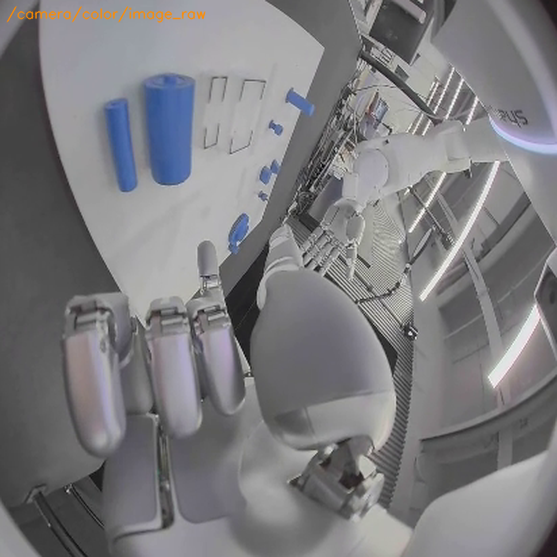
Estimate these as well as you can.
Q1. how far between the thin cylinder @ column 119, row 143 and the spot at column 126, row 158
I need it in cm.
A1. 1.0 cm

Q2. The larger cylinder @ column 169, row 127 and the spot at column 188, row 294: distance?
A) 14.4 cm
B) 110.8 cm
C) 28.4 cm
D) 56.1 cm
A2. C

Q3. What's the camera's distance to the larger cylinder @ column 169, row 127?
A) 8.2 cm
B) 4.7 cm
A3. A

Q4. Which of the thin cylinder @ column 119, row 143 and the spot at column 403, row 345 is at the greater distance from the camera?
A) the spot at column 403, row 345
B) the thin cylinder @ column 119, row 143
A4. A

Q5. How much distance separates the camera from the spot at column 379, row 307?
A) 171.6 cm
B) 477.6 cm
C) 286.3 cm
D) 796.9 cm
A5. A

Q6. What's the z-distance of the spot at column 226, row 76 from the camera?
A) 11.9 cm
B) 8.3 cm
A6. A

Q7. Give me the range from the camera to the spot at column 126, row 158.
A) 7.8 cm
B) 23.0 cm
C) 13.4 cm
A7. A

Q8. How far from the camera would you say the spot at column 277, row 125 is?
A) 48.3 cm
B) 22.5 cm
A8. B

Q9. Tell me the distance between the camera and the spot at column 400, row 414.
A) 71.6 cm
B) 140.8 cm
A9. B

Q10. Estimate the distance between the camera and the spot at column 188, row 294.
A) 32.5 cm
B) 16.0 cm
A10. A

